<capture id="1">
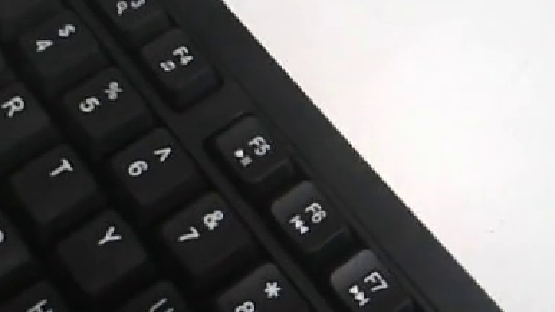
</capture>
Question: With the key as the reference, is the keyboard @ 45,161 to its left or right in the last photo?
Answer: Left.

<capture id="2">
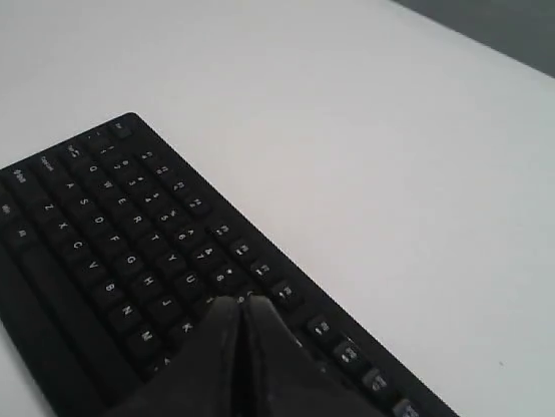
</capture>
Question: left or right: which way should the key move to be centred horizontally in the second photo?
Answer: Right.

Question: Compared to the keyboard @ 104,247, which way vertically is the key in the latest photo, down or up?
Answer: Down.

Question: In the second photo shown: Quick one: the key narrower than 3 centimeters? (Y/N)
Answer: Y.

